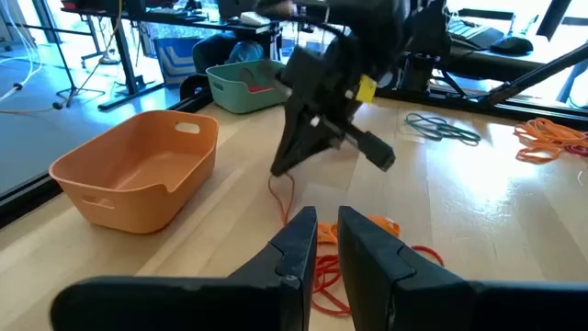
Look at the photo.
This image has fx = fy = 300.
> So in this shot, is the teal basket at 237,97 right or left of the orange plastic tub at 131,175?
Right.
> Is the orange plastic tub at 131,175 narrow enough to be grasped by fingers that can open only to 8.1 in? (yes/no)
Yes.
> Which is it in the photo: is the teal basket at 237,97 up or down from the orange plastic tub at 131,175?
Up.
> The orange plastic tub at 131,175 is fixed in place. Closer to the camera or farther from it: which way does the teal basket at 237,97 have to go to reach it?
Closer.
